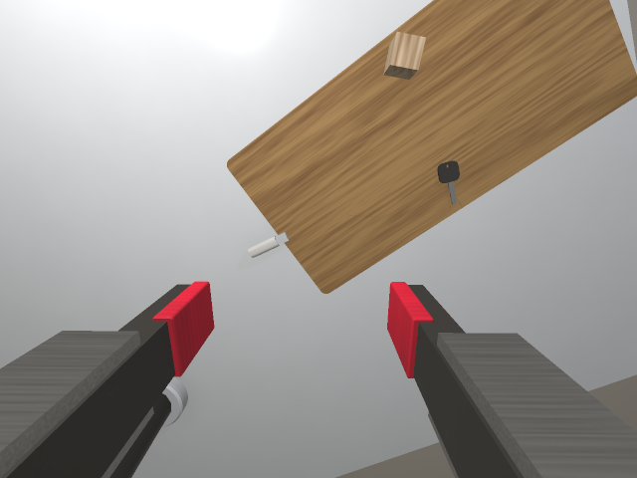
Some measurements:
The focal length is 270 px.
Query: depth from camera for the key @ x=449, y=176
[millimeters] Roughly is fine. Just the number.
Result: 339
Query: Along the optical axis, what's the offset from the cube @ x=404, y=56 to the plug @ x=268, y=245? [millimeters] Roughly is fine. Just the number.
Result: 71
Query: What's the z-distance of the spot at x=262, y=282 from the camera? [millimeters] Roughly is fine. Just the number.
Result: 379
Query: What's the as-the-crow-flies distance from the key @ x=449, y=176 to the plug @ x=268, y=245? [millimeters] Roughly is fine. Just the number.
Result: 248
Query: Where along the depth axis is the spot at x=205, y=72, counting from the camera? [millimeters] Roughly is fine. Just the number.
Result: 314
Query: Need depth of the spot at x=623, y=297 from the camera. [millimeters] Roughly is fine. Just the number.
Result: 383
Query: What is the distance between the camera and the spot at x=150, y=469? [millimeters] Roughly is fine. Just the number.
Result: 467
